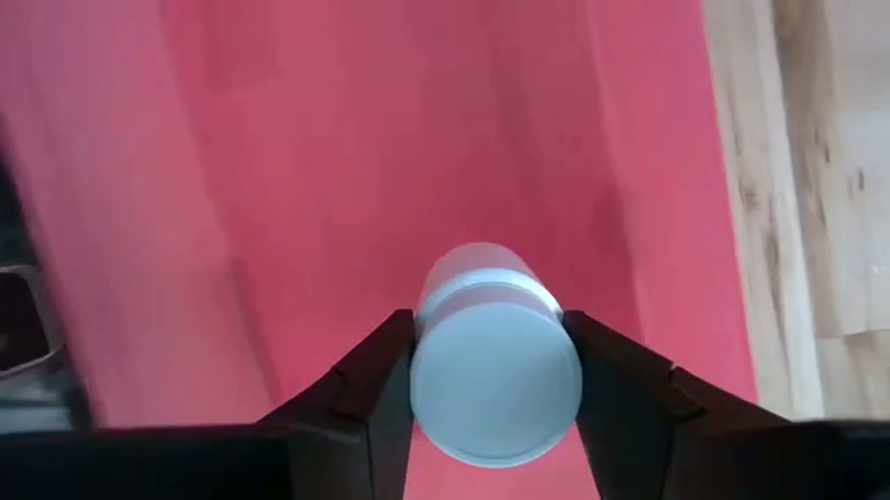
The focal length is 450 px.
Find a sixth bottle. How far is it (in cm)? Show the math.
Pixel: (490, 353)
Edges: (415, 355), (577, 355)
Size in the image = 577 − 415 = 162 px
Actual size ≈ 3.2 cm
Depth = focal length × actual size / size in the image = 450 × 3.2 / 162 = 8.9 cm
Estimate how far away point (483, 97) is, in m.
0.175
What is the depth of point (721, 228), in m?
0.170
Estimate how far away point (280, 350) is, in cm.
20.2
